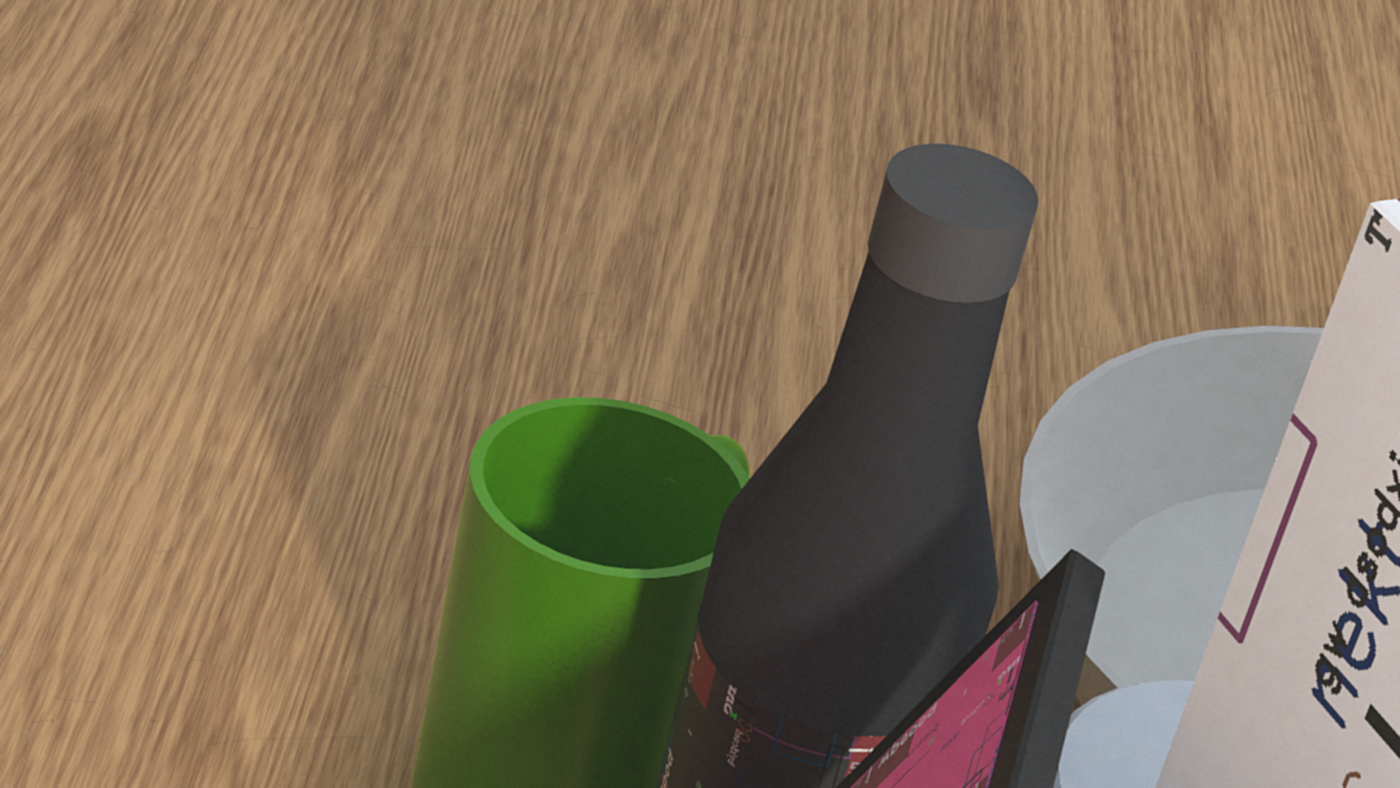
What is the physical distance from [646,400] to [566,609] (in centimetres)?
23.0

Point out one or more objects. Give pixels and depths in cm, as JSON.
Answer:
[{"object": "bottle", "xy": [864, 503], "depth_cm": 62.4}]

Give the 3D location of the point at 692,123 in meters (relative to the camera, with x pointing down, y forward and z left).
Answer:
(-0.092, 1.064, 0.003)

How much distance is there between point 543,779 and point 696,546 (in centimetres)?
6.9

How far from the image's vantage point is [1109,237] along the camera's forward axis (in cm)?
105.4

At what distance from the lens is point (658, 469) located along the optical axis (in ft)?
2.478

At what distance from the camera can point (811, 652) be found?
2.082 ft

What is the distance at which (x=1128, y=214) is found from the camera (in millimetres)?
1069

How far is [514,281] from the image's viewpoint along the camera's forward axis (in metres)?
0.966

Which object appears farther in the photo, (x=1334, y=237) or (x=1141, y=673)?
(x=1334, y=237)

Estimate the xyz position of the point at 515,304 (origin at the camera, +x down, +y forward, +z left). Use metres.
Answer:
(-0.027, 0.956, 0.056)

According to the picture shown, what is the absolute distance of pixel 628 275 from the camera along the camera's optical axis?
98.0 cm

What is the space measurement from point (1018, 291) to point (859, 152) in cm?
8.7

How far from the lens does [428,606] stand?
833mm

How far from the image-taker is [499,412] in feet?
2.983

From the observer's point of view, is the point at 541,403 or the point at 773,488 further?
the point at 541,403

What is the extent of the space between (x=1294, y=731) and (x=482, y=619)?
258mm

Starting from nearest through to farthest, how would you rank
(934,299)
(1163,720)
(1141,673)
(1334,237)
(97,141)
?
(934,299)
(1163,720)
(1141,673)
(97,141)
(1334,237)
